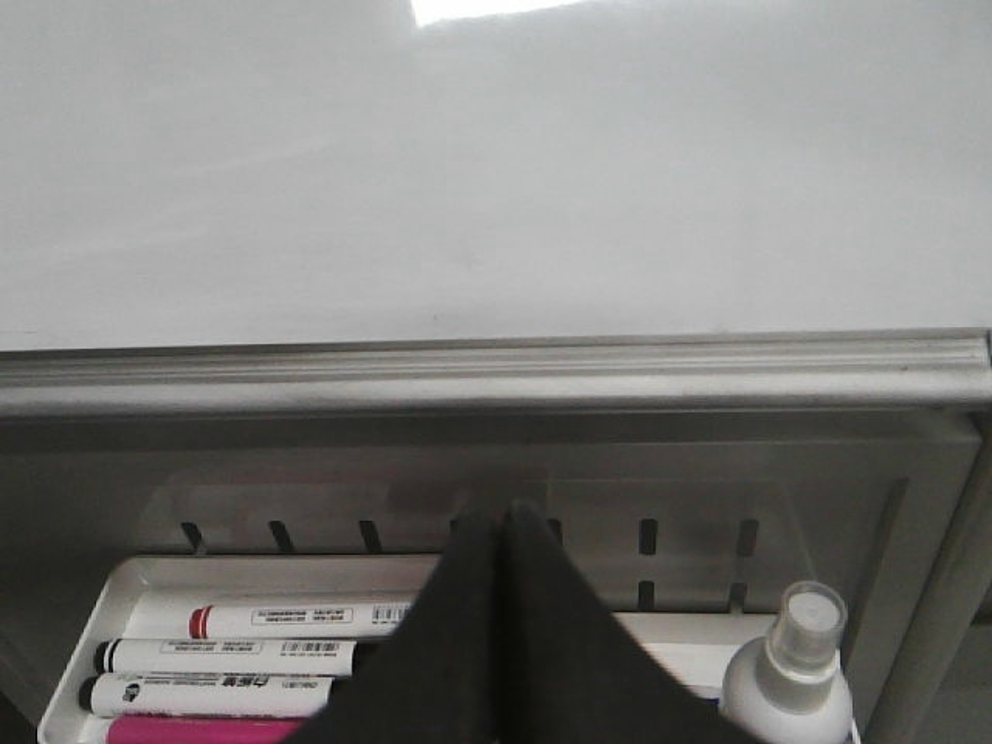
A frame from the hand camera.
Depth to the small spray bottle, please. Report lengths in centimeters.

25.7 centimetres

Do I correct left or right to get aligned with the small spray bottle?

Right

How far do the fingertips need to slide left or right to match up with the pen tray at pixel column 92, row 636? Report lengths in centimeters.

Left by 17.3 centimetres

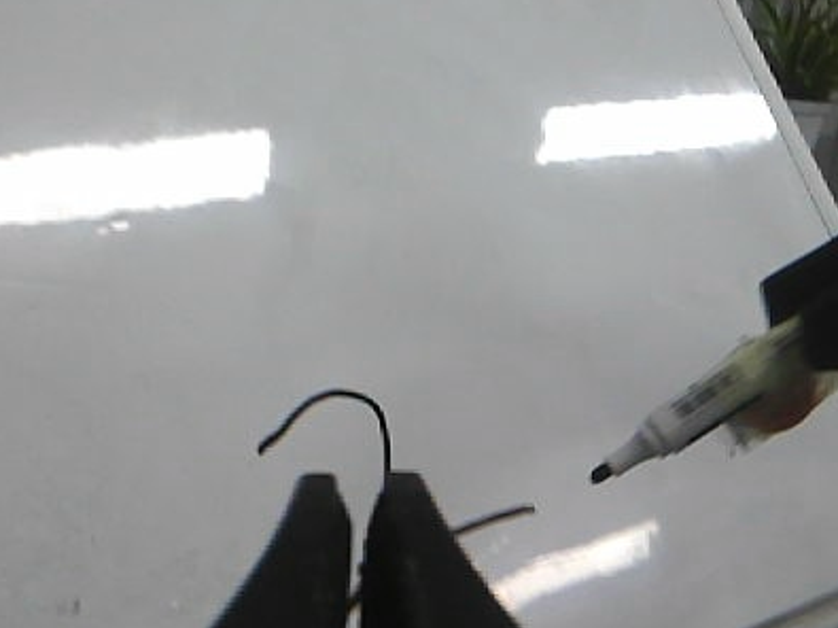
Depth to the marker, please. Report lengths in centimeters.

30.4 centimetres

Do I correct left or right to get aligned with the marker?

Right

